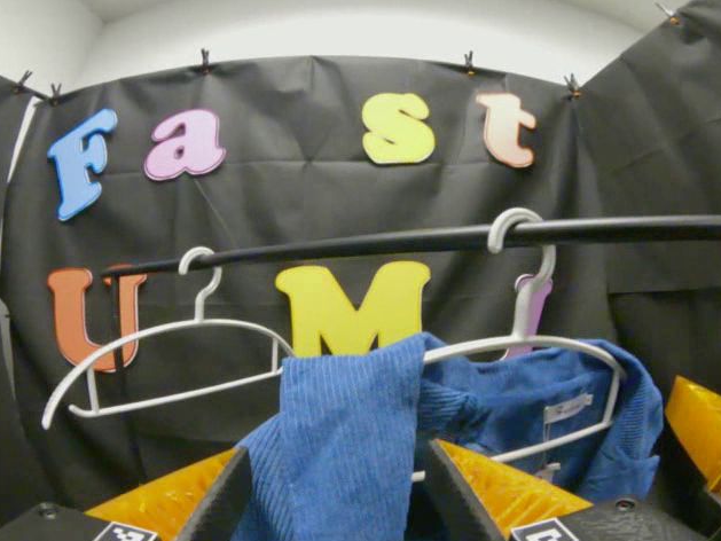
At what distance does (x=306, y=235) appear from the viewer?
2.388ft

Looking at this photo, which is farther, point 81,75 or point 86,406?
point 81,75

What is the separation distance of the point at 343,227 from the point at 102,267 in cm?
55.4

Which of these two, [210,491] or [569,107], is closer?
[210,491]

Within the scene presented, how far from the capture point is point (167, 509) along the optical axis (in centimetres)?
7.5

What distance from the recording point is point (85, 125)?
0.71 metres

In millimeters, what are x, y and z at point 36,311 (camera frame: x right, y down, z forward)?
(-799, 100, 637)

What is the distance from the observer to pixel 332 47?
2.869 ft

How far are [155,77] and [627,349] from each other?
4.679 ft

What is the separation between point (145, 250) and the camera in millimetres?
695

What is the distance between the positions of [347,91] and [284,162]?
10.43 inches

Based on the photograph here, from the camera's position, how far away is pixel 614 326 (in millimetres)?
729

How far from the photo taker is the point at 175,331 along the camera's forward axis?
67.4 centimetres

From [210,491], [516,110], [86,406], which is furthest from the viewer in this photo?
[516,110]

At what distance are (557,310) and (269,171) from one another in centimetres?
73.8

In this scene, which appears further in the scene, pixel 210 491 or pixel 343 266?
pixel 343 266

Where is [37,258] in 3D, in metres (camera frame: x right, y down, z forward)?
(-0.806, -0.051, 0.654)

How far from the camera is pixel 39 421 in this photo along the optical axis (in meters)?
0.59

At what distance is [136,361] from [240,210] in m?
0.43

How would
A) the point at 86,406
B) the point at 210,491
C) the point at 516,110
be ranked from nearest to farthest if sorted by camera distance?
the point at 210,491 → the point at 86,406 → the point at 516,110

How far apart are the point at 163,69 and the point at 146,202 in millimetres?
530

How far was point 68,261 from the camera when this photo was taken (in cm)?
67.1

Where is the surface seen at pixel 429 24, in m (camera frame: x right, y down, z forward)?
(0.245, -0.940, 0.954)
